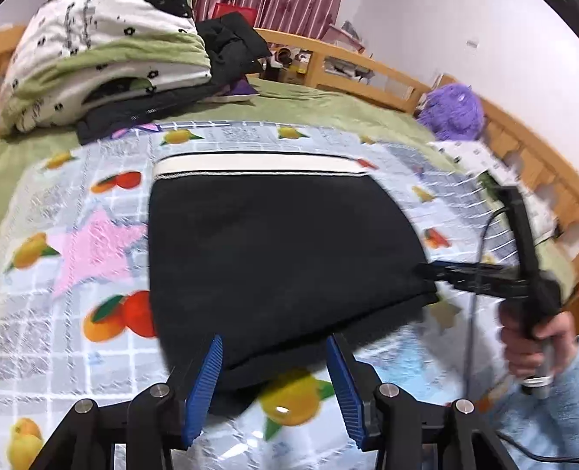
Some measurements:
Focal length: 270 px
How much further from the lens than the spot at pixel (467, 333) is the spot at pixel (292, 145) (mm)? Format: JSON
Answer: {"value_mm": 252}
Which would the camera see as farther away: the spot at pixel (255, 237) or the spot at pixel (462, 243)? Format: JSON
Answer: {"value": "spot at pixel (462, 243)"}
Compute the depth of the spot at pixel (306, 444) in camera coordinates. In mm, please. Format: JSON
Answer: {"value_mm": 159}
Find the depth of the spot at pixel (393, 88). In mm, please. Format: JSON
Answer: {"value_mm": 1503}
